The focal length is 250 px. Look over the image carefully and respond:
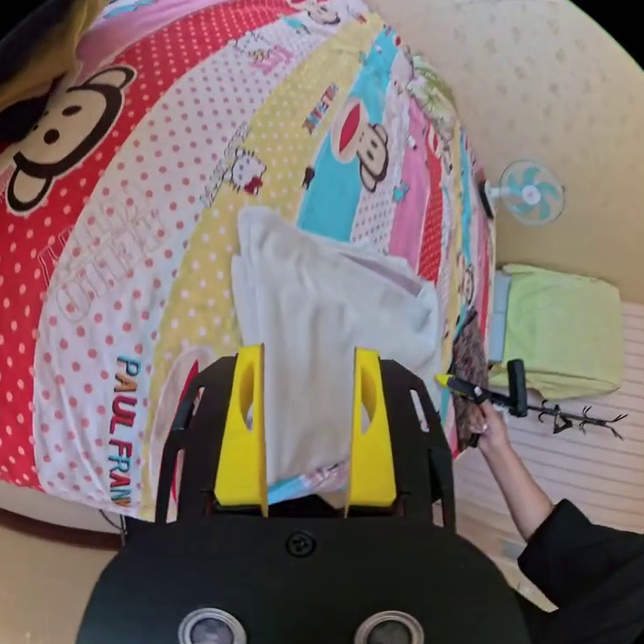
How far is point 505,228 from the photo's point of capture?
1.491 metres

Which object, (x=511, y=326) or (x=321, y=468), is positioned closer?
(x=321, y=468)

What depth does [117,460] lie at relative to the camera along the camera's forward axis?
0.146 m

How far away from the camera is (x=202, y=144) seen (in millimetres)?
206

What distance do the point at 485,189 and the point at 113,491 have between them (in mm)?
1652

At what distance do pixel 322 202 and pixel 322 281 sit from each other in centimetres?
12.2

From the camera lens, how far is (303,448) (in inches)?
11.12

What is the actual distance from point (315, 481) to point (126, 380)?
279 mm

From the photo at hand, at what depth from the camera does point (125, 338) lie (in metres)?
0.165

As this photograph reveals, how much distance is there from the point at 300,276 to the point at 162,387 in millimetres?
191

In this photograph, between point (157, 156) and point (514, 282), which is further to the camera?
point (514, 282)

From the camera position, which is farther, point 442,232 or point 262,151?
point 442,232

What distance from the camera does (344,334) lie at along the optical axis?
330mm

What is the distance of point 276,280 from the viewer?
0.268 metres

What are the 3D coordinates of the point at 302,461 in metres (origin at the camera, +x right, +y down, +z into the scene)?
(-0.025, 0.179, 0.281)

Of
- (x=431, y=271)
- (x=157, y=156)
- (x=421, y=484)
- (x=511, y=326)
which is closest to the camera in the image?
(x=421, y=484)

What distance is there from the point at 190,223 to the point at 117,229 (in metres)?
0.069

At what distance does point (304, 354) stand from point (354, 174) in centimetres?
31.6

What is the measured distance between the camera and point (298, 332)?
0.931 feet

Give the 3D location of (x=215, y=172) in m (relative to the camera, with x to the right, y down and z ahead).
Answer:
(-0.109, -0.161, 0.220)

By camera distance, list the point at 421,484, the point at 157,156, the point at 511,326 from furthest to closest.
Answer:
the point at 511,326
the point at 157,156
the point at 421,484

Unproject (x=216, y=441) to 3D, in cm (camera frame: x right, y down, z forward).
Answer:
(-3.4, 3.8, 6.9)

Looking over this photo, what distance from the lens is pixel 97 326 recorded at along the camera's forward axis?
0.490ft
